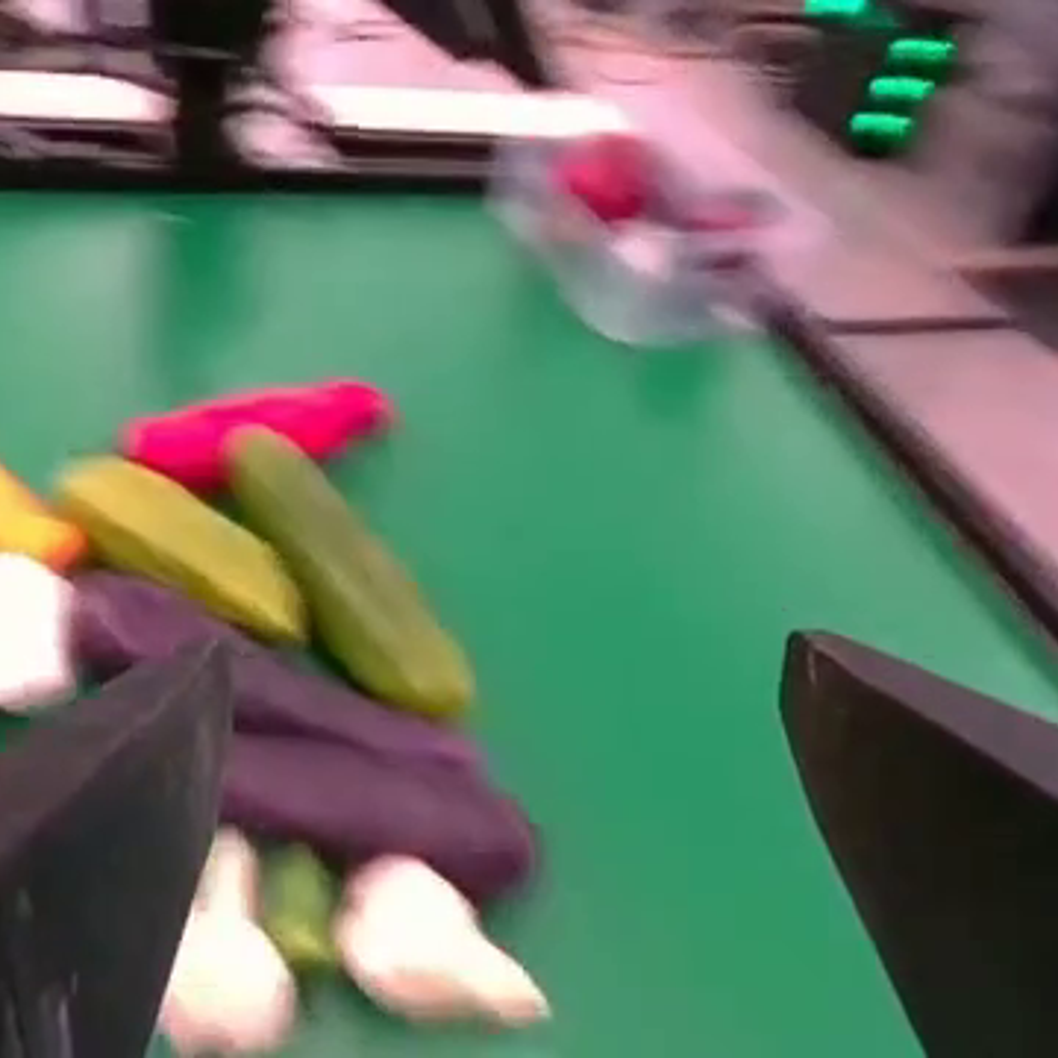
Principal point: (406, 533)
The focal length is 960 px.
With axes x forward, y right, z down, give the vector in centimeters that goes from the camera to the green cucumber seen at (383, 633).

(37.7, -0.8, 4.0)

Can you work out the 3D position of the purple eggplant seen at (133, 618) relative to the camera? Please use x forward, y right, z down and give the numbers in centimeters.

(36.1, -10.2, 3.3)

